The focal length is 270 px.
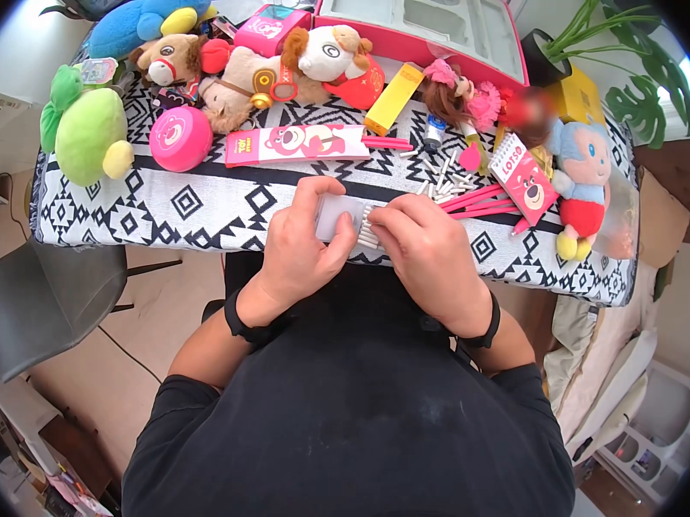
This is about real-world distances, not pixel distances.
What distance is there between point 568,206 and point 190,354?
0.63m

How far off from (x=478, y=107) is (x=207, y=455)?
50.0 centimetres

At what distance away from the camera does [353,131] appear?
0.30 m

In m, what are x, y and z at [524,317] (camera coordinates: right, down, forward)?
(0.851, 0.279, 1.030)

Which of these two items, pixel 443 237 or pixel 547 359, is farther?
pixel 547 359

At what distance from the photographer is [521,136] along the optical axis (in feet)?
0.97

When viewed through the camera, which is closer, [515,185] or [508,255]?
[515,185]

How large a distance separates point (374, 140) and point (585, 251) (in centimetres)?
41.4

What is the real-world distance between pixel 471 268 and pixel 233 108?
0.32m

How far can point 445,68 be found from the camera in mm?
251

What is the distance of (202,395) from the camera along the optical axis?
26.6 cm

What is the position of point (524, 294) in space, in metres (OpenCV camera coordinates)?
(0.871, 0.172, 1.062)

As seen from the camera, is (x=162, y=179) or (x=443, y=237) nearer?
(x=443, y=237)

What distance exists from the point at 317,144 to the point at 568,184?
0.40 meters

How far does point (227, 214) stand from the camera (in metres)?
0.30

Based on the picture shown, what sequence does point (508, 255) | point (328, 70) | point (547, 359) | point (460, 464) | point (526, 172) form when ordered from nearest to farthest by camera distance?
point (460, 464) < point (328, 70) < point (526, 172) < point (508, 255) < point (547, 359)

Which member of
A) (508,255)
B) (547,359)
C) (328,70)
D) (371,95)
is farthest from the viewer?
(547,359)

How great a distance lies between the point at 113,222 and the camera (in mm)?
276

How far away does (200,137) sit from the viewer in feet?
0.81

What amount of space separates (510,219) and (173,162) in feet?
1.51

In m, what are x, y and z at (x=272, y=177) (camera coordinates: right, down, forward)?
(-0.088, -0.099, 0.306)

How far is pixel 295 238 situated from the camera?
0.24 metres

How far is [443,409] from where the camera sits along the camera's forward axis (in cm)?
20.8
